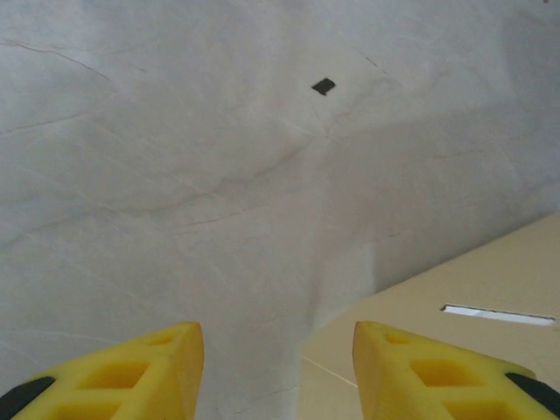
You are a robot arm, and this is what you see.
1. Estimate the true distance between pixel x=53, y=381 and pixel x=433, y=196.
I'd say 8.7 inches.
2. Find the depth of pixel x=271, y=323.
Depth: 6.7 inches.
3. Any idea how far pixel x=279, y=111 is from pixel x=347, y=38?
It comes to 3.1 inches.
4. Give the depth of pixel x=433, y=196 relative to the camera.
The camera is 8.8 inches from pixel x=433, y=196.
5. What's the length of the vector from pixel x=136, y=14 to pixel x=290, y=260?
approx 5.9 inches
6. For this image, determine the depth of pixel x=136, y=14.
Depth: 6.9 inches.
